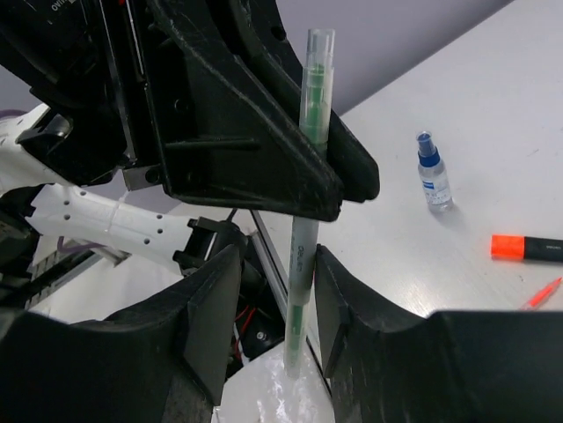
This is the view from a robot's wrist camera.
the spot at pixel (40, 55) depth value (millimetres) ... 181
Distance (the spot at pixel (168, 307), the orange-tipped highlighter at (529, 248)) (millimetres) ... 411
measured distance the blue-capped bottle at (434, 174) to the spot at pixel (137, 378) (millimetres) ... 408
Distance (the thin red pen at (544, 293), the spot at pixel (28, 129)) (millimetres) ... 497
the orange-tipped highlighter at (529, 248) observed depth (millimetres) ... 371
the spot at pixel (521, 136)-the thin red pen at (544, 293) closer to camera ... thin red pen at (544, 293)
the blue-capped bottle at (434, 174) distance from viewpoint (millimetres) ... 407
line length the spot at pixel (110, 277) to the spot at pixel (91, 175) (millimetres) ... 532
